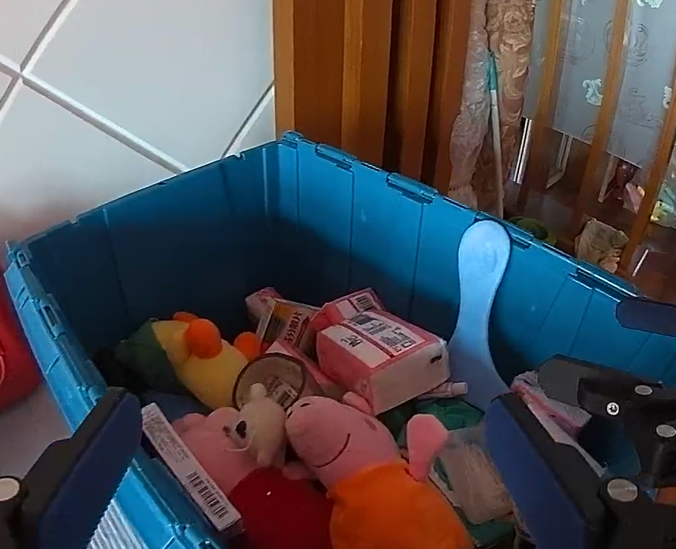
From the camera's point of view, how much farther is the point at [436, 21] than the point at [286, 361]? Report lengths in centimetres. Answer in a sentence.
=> The difference in camera distance, the point at [436, 21] minus the point at [286, 361], is 42.0 cm.
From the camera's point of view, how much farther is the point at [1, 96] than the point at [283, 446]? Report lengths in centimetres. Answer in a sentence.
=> The difference in camera distance, the point at [1, 96] minus the point at [283, 446], is 14.3 cm.
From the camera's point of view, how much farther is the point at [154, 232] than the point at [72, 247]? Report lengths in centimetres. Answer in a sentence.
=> The difference in camera distance, the point at [154, 232] minus the point at [72, 247], is 7.3 cm.
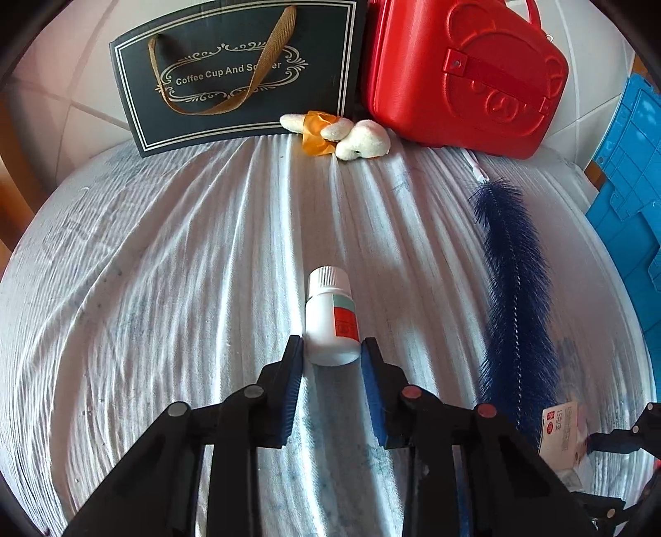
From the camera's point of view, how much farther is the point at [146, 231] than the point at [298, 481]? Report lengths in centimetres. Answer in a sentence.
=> The difference in camera distance, the point at [146, 231] minus the point at [298, 481], is 7.5 cm.
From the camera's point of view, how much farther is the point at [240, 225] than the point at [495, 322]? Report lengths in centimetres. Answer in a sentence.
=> The difference in camera distance, the point at [240, 225] minus the point at [495, 322], is 2.8 cm.
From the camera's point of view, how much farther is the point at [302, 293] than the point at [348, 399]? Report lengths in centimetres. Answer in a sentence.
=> The difference in camera distance, the point at [302, 293] minus the point at [348, 399], is 3.1 cm.
